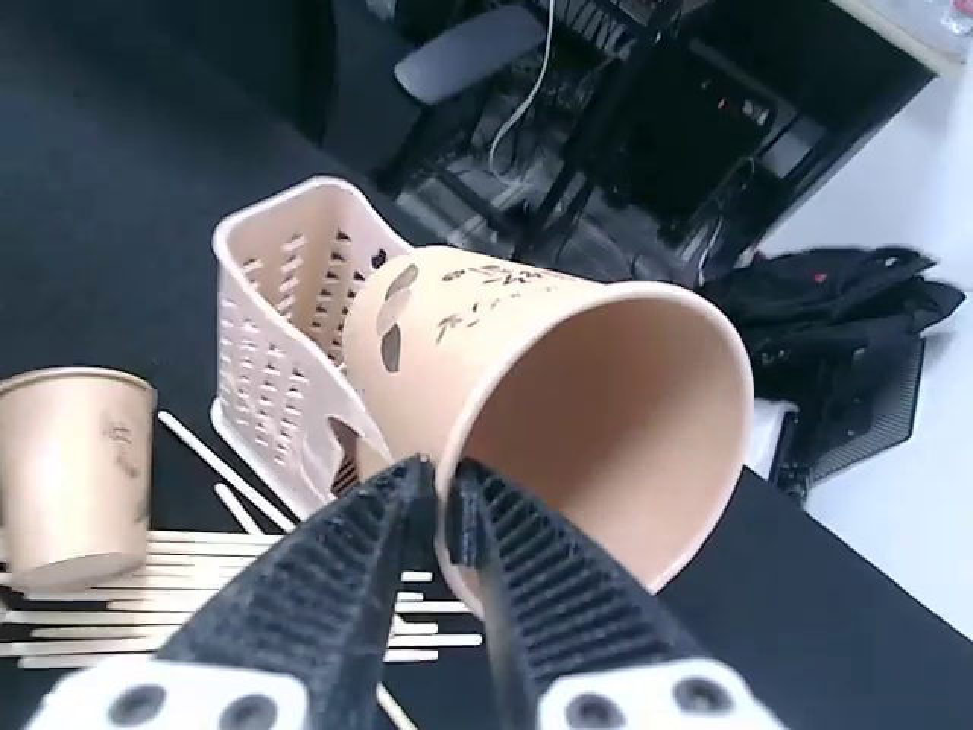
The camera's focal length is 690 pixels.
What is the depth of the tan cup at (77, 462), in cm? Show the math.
Real span ≈ 10.2 cm
Edge pixels: (77, 367), (77, 586)
Span in the image = 586 − 367 = 219 px
Depth = focal length × real span / span in the image = 690 × 10.2 / 219 = 32.1 cm
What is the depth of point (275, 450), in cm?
36.2
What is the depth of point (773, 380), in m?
1.270
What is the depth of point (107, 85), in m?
0.489
